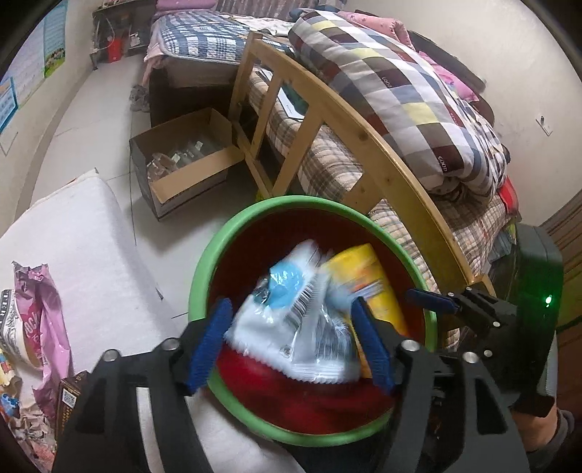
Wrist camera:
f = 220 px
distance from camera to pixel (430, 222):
0.223 meters
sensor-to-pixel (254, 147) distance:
0.570 meters
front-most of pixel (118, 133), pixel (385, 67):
pixel (385, 67)
